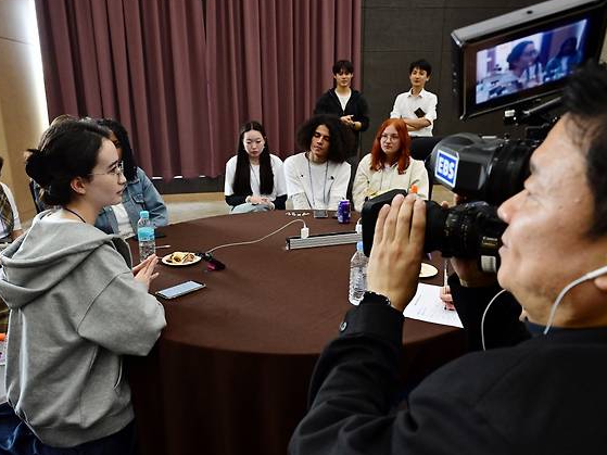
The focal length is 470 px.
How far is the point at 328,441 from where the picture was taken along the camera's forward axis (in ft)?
1.88

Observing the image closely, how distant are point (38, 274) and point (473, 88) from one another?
3.63 ft

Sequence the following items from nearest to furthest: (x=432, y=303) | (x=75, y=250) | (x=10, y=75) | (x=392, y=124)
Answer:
(x=75, y=250) → (x=432, y=303) → (x=392, y=124) → (x=10, y=75)

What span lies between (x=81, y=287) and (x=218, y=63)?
4.31 meters

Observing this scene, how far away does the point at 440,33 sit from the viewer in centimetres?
535

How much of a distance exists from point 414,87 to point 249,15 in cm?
185

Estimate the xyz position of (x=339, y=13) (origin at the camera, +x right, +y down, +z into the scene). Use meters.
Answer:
(0.38, -2.27, 5.01)

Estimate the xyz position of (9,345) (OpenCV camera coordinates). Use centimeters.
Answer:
(-80, 32, 127)

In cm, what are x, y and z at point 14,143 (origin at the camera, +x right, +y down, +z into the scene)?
(-263, -76, 424)

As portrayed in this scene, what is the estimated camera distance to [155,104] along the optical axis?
502cm

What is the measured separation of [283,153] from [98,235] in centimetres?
429

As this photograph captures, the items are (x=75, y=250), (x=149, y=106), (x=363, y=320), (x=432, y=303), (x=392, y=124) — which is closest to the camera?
(x=363, y=320)

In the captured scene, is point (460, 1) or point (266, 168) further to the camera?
point (460, 1)

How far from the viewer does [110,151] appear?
1.44 m

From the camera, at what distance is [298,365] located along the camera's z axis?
115 centimetres

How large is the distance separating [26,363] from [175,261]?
2.14ft

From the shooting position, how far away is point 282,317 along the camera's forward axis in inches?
52.4

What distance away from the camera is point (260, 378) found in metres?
1.17

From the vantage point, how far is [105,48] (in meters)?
4.70

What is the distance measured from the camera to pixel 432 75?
17.9 feet

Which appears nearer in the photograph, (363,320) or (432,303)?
(363,320)

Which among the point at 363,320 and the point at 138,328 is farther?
the point at 138,328

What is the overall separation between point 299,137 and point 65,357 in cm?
239
